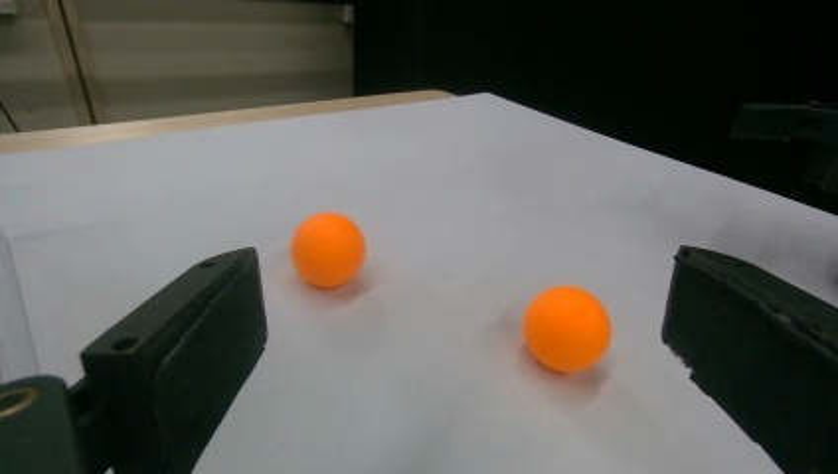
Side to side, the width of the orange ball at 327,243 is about 1.5 inches.
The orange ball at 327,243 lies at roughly 8.6 inches from the camera.
